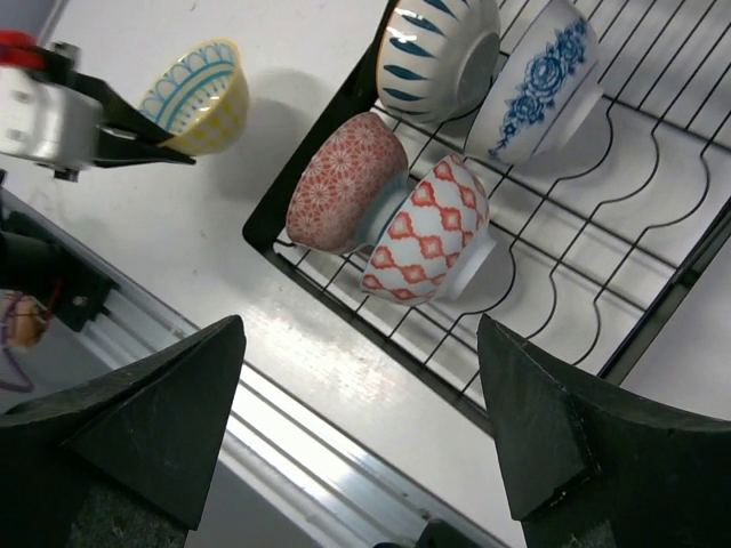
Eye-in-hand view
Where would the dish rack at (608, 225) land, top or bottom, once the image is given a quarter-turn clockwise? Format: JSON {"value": "bottom"}
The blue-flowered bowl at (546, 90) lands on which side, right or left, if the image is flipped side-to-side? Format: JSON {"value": "left"}
